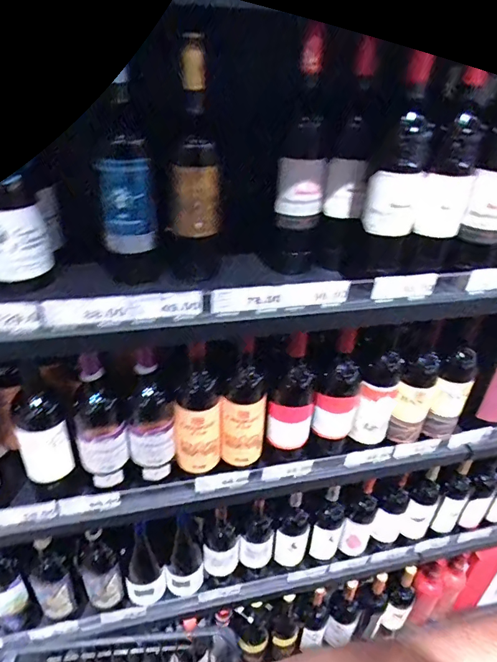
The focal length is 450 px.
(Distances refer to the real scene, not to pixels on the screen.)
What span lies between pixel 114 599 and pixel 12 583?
193mm

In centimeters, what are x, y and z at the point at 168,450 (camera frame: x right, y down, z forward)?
(-13.0, 19.4, 73.1)

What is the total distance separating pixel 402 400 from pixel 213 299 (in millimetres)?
421

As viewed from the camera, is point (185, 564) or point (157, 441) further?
point (185, 564)

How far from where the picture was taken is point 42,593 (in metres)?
0.856

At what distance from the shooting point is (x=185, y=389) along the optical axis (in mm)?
673

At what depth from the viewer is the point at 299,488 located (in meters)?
0.830

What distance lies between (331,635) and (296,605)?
137 millimetres

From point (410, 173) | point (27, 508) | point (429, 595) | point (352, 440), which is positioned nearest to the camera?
point (410, 173)

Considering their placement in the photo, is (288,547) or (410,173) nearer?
(410,173)

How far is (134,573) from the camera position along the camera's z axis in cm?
91.0

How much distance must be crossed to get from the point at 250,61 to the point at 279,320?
1.071ft

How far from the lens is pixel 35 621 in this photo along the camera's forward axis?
89.3cm

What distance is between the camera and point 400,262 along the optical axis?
640 mm

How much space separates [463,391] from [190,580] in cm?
67.1

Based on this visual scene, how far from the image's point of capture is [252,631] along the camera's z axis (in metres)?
1.105

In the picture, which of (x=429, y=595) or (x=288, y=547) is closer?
(x=288, y=547)

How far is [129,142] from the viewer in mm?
548

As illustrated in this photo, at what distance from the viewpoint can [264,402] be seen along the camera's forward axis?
0.712 metres

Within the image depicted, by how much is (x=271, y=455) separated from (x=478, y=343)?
1.304 feet

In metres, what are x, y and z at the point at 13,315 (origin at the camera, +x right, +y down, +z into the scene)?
(-0.267, -0.017, 0.510)

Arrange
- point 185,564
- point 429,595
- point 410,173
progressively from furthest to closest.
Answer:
point 429,595, point 185,564, point 410,173

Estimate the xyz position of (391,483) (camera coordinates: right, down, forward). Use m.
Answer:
(0.308, 0.328, 0.968)
